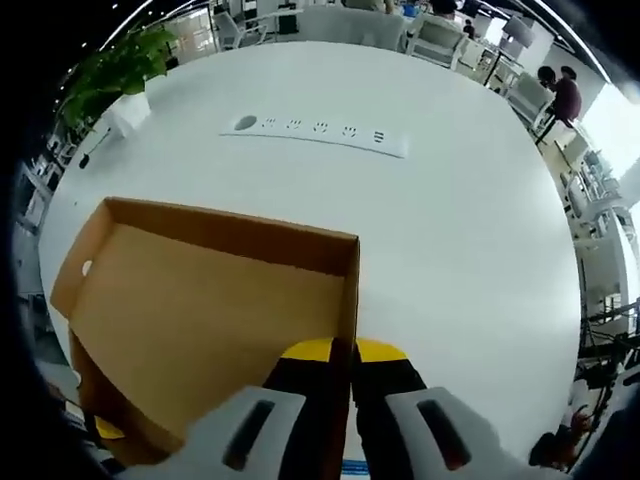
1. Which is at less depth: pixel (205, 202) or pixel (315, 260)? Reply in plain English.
Pixel (315, 260) is nearer the lens.
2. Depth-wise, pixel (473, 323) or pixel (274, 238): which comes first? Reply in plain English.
Pixel (274, 238) is closest.
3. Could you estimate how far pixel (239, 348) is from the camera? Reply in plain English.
12.5 centimeters.
